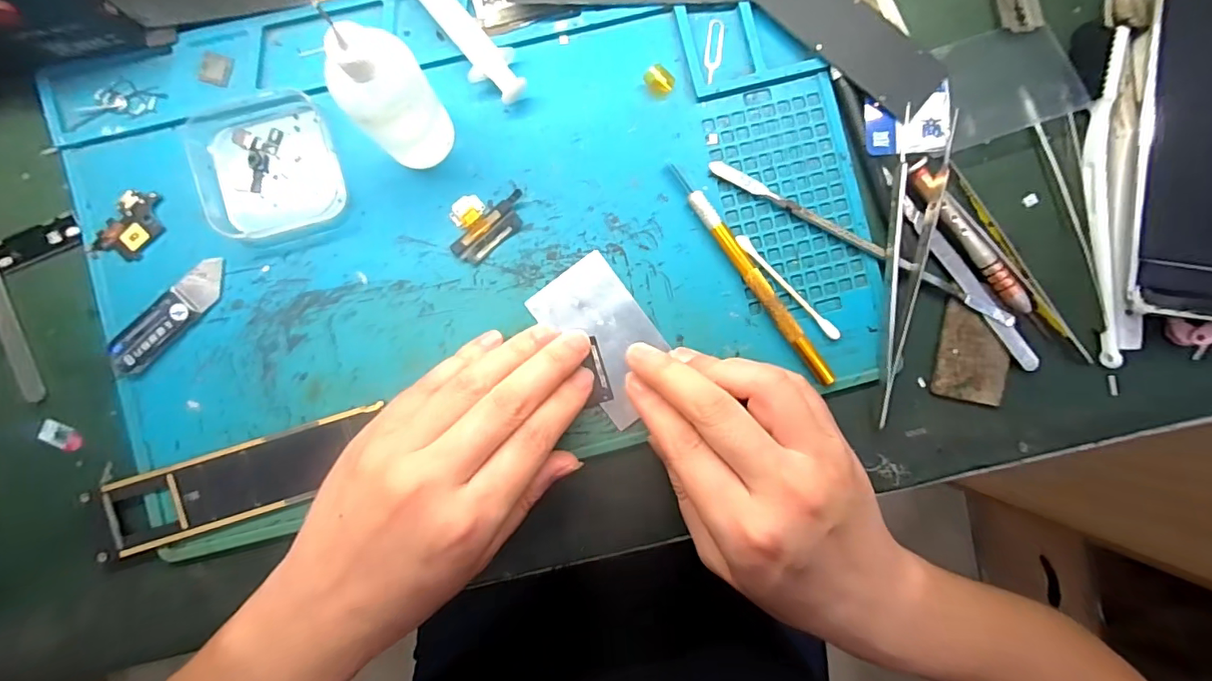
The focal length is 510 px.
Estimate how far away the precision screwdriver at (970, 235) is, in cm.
25.4
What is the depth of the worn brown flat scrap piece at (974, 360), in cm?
25.8
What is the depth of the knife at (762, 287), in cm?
25.4
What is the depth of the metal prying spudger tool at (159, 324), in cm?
24.5
